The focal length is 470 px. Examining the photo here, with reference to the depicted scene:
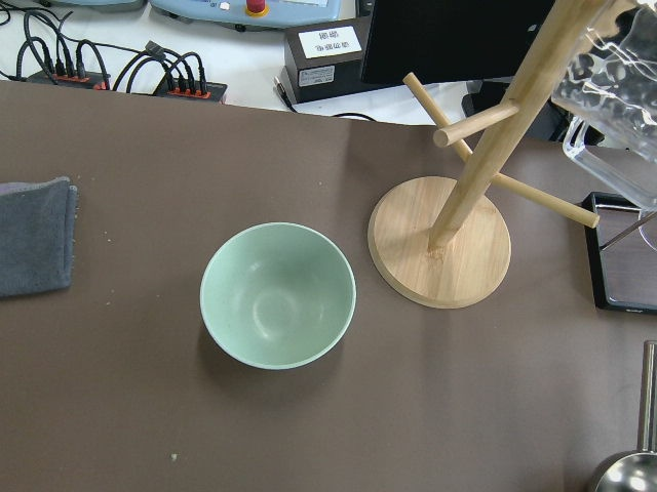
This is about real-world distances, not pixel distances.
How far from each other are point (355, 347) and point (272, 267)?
0.363 feet

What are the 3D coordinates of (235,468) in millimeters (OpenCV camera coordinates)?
(-80, 190, 401)

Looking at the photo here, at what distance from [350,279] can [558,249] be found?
0.807 ft

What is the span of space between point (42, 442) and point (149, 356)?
0.107m

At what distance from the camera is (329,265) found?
17.23 inches

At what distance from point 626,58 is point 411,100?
0.497 m

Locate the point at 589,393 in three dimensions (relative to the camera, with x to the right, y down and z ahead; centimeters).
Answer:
(24.5, 14.0, 44.6)

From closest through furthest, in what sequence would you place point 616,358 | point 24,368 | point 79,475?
point 79,475, point 24,368, point 616,358

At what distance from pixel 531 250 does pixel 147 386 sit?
1.328 ft

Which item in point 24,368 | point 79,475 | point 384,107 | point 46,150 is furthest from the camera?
point 384,107

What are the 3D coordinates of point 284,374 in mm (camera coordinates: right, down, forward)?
(-41, 120, 436)

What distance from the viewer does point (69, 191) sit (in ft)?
1.624

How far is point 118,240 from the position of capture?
0.483m

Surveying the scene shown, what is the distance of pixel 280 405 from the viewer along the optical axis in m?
0.424

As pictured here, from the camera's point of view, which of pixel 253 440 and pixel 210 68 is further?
pixel 210 68

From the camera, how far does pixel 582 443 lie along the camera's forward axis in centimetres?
42.6

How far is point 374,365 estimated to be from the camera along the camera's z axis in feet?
1.458

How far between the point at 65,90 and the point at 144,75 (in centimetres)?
14.7

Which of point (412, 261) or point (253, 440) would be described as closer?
point (253, 440)

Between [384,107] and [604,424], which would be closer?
[604,424]

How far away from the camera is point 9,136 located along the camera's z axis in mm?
527

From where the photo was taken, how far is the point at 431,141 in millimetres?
559

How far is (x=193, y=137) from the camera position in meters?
0.542
